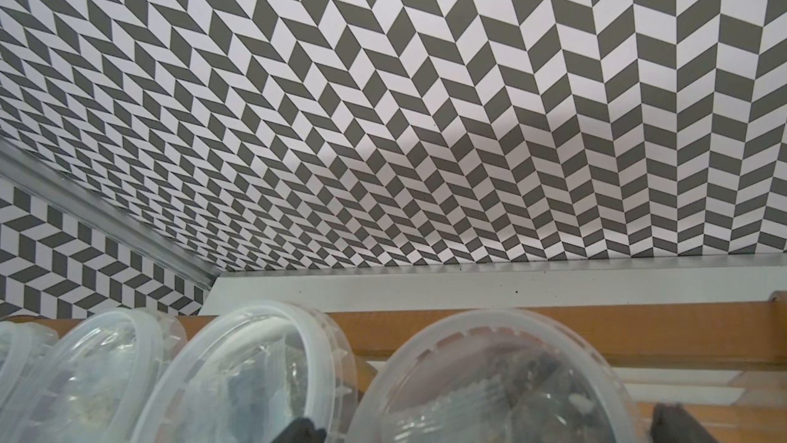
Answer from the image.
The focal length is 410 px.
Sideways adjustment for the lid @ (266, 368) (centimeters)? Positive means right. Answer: -6.3
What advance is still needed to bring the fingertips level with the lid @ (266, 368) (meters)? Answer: 0.028
